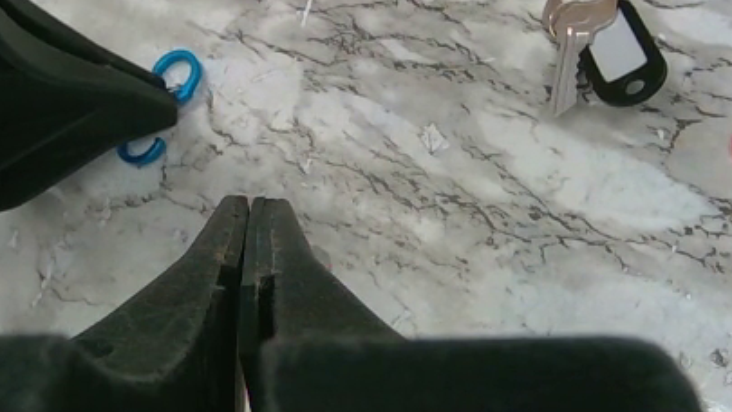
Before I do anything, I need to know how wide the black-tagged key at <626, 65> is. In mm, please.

22 millimeters

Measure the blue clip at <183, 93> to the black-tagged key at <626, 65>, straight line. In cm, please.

16.2 centimeters

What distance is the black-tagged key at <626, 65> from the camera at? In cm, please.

22.4 centimeters

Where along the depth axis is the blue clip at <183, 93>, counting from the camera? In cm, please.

28.7 centimeters

